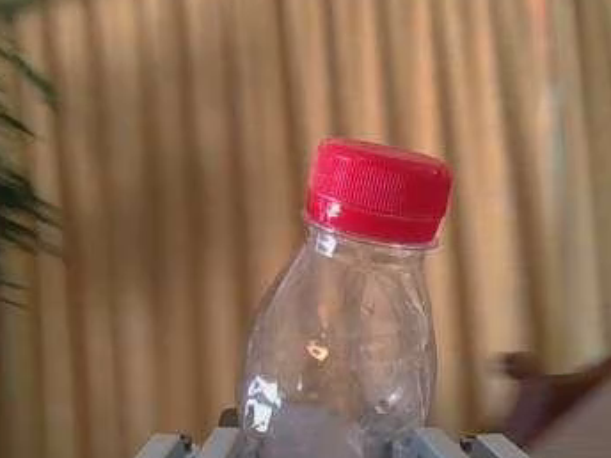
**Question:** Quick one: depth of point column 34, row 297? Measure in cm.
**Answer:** 257.0 centimetres

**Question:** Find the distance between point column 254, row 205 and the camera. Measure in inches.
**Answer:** 92.5 inches

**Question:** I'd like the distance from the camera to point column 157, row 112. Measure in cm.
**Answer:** 248.2 centimetres

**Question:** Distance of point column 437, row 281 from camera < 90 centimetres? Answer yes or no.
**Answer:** No

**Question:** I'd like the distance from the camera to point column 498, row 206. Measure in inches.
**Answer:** 81.8 inches

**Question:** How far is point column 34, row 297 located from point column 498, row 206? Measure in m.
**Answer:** 1.692 metres

